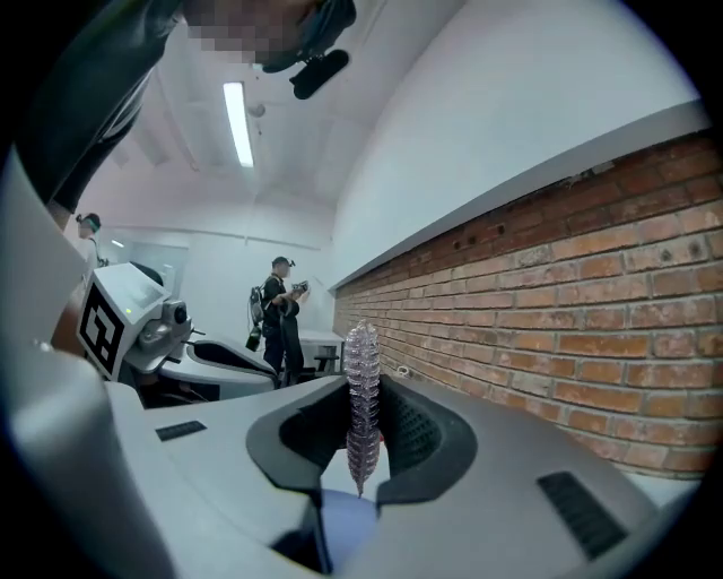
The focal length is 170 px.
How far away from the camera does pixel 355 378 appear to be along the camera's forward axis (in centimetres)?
8.9

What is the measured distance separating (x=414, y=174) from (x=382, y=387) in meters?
0.959

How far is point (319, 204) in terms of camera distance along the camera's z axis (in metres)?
2.931

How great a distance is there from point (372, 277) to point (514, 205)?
1129 mm

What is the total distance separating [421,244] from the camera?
0.884 metres

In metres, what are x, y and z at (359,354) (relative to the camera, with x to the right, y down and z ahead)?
(-0.003, 0.034, 0.090)

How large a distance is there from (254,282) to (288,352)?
1.845m

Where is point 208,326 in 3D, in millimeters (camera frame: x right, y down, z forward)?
(-2378, 523, 2058)

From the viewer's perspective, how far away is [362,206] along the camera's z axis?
1.520 metres

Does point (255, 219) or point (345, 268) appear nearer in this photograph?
point (345, 268)

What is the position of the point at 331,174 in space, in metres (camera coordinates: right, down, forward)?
(-0.535, -1.867, 2.415)

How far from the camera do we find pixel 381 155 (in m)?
1.226

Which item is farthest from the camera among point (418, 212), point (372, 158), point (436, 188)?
point (372, 158)

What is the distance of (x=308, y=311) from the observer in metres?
2.649

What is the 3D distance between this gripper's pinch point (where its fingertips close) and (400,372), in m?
0.701

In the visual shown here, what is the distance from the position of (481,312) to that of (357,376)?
0.595m

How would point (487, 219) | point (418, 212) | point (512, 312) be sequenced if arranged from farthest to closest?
point (418, 212) → point (487, 219) → point (512, 312)

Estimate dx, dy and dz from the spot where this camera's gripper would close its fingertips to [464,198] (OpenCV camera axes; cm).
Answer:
(32.9, -35.5, 36.5)

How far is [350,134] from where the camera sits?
5.571ft

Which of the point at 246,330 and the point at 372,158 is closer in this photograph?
the point at 372,158

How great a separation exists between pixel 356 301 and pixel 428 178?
4.254 ft

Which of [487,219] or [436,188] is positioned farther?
[436,188]

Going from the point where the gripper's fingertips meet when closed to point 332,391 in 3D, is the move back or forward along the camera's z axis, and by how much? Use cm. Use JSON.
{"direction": "back", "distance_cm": 2.5}

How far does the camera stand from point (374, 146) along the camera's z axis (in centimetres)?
144.9

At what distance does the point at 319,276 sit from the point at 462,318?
249.1cm

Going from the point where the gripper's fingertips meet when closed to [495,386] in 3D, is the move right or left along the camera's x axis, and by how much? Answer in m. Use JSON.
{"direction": "right", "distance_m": 0.412}

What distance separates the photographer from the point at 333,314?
2703mm
